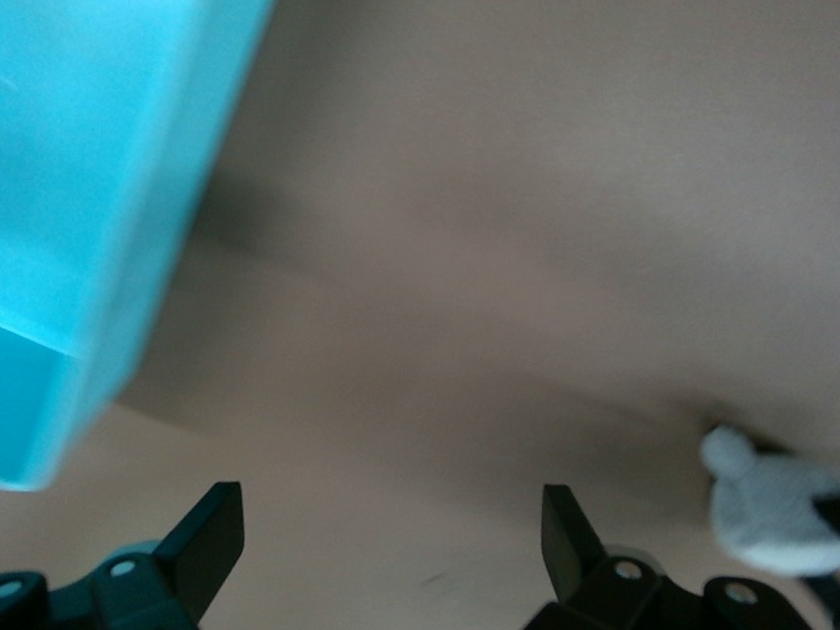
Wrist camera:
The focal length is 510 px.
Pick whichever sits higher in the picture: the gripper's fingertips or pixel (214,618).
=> The gripper's fingertips
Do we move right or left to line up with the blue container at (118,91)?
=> Left
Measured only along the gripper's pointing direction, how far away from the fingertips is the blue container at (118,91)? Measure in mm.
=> 131 mm
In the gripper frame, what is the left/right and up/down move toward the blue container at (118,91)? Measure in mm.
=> Left 159 mm / up 179 mm
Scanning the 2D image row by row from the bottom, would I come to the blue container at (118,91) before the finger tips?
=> No
